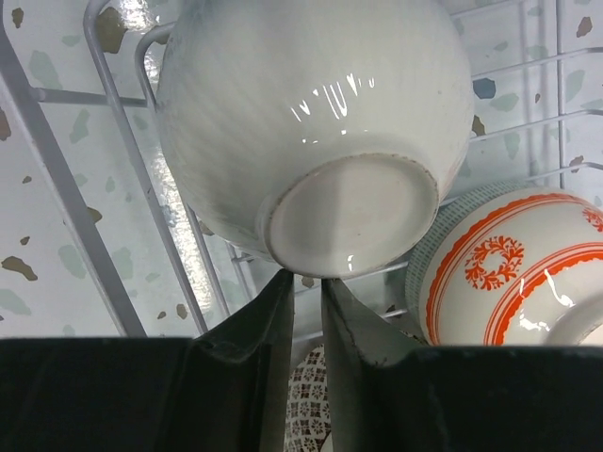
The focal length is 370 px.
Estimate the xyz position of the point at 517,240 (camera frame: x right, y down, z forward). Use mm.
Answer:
(90, 4, 159)

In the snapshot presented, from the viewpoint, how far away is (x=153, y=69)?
0.189m

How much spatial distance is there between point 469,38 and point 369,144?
0.504ft

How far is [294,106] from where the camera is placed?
0.094m

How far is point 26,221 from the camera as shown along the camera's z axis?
20.2 centimetres

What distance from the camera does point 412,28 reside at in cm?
9.8

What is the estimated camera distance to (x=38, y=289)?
0.213 metres

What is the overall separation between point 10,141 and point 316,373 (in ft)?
0.660

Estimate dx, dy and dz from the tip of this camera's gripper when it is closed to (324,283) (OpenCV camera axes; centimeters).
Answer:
(0.7, 0.0, -2.3)

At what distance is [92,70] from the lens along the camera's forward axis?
18.5 cm

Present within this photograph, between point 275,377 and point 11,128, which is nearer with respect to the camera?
point 275,377

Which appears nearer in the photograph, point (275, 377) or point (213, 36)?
point (275, 377)

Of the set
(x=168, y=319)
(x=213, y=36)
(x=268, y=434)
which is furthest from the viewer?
(x=168, y=319)

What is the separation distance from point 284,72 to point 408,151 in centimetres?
3.9

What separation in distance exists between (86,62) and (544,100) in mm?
254

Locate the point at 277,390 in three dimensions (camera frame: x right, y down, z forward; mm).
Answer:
(-7, 35, 81)

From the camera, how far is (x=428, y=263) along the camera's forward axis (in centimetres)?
18.7

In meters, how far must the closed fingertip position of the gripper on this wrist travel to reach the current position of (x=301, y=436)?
0.087

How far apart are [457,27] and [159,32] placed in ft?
0.517

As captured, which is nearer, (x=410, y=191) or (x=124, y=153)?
(x=410, y=191)

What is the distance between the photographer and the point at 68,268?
0.212m

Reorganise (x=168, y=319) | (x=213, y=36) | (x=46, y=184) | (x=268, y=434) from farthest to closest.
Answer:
1. (x=168, y=319)
2. (x=46, y=184)
3. (x=213, y=36)
4. (x=268, y=434)

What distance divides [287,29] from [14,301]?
0.225 m

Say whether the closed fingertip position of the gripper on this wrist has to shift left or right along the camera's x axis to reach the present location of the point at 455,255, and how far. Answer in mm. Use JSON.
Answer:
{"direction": "right", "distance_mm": 70}

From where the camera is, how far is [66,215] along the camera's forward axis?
20.3 cm

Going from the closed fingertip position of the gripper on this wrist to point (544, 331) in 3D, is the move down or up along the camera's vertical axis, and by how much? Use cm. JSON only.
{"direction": "down", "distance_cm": 2.4}

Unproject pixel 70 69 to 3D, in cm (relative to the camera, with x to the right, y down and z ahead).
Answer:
(-12.0, -8.2, 18.4)
